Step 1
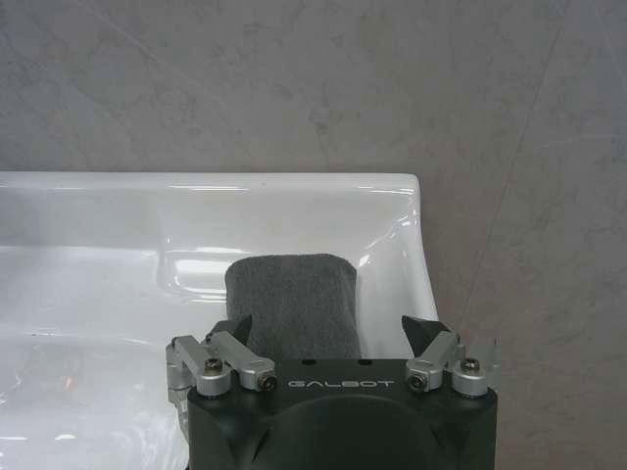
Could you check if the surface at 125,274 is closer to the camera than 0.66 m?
Yes.
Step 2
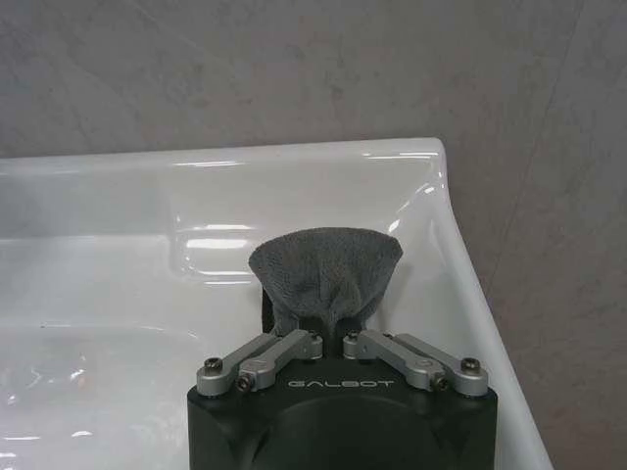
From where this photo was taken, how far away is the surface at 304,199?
Around 0.284 m.
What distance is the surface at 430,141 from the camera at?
Around 0.275 m.
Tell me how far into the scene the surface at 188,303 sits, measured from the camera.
Around 0.271 m.
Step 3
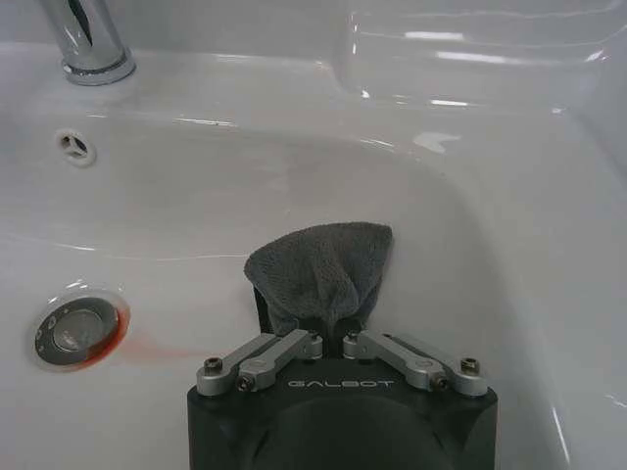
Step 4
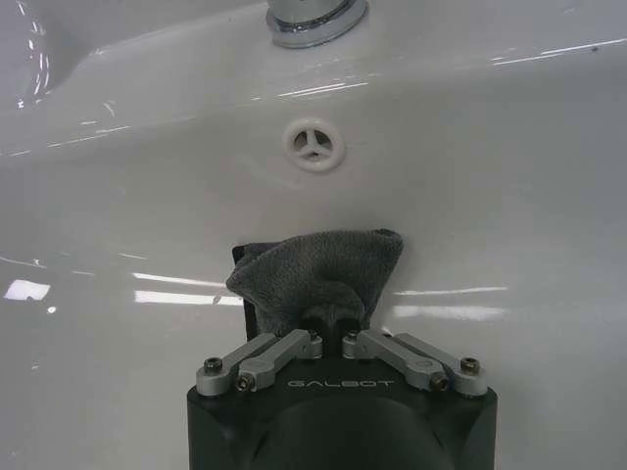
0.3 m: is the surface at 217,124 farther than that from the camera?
No.
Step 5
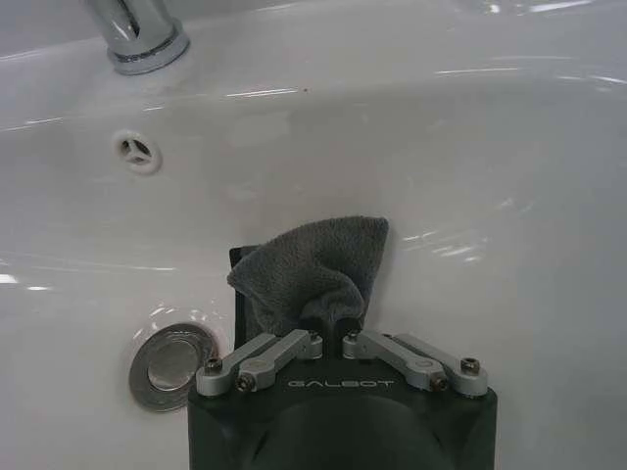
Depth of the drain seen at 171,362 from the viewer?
Around 0.247 m.
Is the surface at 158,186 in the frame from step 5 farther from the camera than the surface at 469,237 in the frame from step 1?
No.
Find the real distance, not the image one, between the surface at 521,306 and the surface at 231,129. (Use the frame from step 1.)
Around 0.351 m.
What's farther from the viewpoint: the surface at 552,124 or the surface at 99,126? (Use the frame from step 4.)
The surface at 99,126.
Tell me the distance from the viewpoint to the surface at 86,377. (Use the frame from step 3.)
Around 0.264 m.
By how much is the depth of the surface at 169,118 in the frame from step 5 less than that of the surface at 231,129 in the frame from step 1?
0.093 m.
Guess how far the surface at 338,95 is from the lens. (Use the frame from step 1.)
Around 0.261 m.
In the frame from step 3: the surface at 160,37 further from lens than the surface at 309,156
Yes.
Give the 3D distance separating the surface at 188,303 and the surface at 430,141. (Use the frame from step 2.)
Around 0.211 m.
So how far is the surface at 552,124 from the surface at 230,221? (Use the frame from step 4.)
Around 0.143 m.
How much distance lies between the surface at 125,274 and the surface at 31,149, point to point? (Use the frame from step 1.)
Around 0.128 m.
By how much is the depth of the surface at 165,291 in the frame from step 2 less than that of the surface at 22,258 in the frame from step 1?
0.060 m.
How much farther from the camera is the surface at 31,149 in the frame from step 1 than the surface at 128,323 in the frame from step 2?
0.045 m.
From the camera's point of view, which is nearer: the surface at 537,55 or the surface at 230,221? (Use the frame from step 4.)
The surface at 537,55.
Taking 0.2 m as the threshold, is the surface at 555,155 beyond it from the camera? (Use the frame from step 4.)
No.
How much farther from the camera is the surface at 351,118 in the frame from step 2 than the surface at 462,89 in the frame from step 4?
0.137 m.
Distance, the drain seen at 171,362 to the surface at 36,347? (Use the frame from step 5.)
Around 0.099 m.
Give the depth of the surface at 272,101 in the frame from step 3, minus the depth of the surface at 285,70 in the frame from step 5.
0.074 m.
